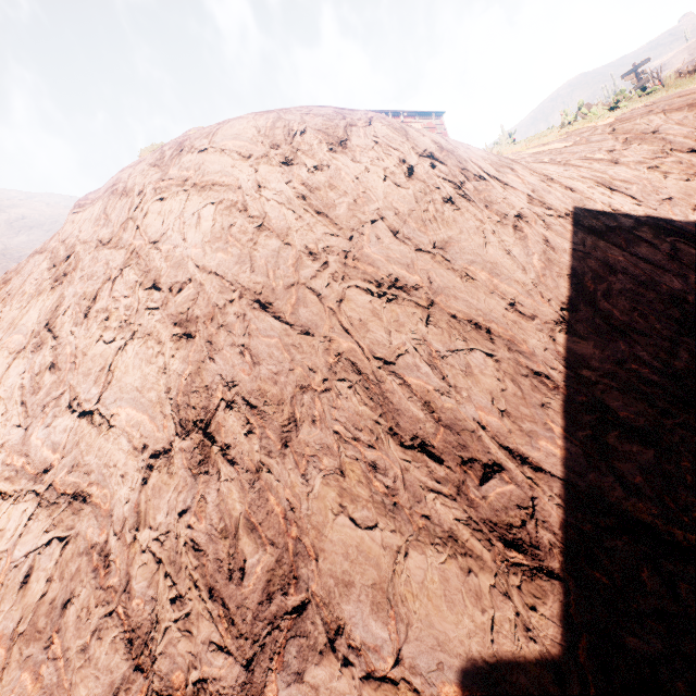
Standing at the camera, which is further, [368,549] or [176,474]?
[176,474]

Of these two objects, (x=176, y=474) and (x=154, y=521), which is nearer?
(x=154, y=521)

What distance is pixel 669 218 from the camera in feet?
15.9

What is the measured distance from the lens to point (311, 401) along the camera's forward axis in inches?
130

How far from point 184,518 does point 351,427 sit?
1577mm

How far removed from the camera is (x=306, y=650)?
2244mm

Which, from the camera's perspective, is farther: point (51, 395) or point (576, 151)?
point (576, 151)

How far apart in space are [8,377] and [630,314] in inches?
306

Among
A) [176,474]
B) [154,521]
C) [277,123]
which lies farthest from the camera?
[277,123]

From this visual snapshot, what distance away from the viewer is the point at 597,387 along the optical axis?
3305 mm

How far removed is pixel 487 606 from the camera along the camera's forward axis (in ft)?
7.51

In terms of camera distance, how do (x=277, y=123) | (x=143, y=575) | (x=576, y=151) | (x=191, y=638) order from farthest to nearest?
(x=576, y=151)
(x=277, y=123)
(x=143, y=575)
(x=191, y=638)

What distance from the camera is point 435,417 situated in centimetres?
310

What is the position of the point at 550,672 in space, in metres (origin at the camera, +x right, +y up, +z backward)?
(1.18, -1.89, -2.03)

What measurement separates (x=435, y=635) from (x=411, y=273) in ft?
10.7

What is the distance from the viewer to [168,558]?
2736mm

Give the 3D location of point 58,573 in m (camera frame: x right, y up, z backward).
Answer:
(-2.39, -1.86, -2.87)

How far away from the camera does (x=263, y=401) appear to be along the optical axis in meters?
3.35

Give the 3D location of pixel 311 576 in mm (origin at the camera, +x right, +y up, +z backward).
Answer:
(-260, -1637, -2488)

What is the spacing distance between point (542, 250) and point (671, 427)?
2.33 meters

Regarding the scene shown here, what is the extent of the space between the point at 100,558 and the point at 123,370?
194 centimetres

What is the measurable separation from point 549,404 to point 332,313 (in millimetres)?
2304

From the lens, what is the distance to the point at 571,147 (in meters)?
6.64
